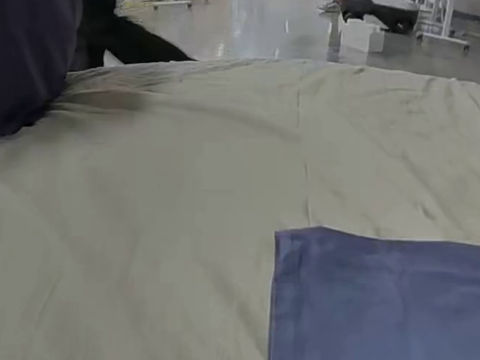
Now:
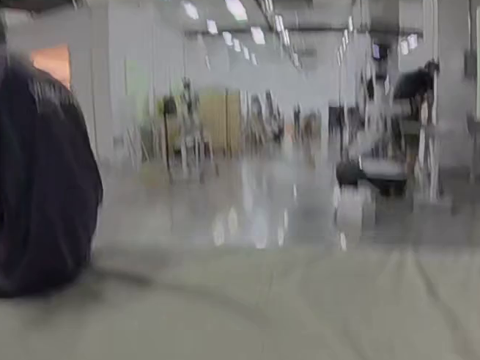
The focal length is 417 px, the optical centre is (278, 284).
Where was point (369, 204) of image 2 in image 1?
[377, 34]
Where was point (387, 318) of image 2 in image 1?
[449, 151]
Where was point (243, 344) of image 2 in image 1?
[276, 173]
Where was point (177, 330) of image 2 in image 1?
[184, 156]
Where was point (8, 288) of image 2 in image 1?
out of view
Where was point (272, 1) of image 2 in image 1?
out of view
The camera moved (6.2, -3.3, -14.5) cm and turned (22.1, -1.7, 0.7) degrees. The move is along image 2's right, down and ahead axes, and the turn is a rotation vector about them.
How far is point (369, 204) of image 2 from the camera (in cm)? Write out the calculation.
Match in image 1: (377, 34)
Lens distortion: too large to triangulate
Depth ≈ 317.4 cm
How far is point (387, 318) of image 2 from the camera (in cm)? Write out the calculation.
Match in image 1: (449, 151)
Lens distortion: too large to triangulate
Depth ≈ 67.5 cm
